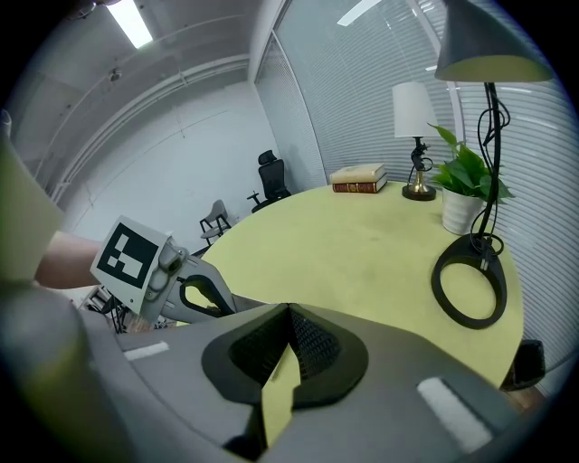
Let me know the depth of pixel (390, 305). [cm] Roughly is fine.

16 cm.

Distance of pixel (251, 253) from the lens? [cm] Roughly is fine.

40 cm.

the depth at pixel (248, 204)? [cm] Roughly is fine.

237 cm.

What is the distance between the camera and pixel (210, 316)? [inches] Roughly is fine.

6 in.

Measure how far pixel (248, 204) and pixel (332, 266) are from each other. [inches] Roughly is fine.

92 in.

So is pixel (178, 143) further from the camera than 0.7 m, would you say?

Yes.

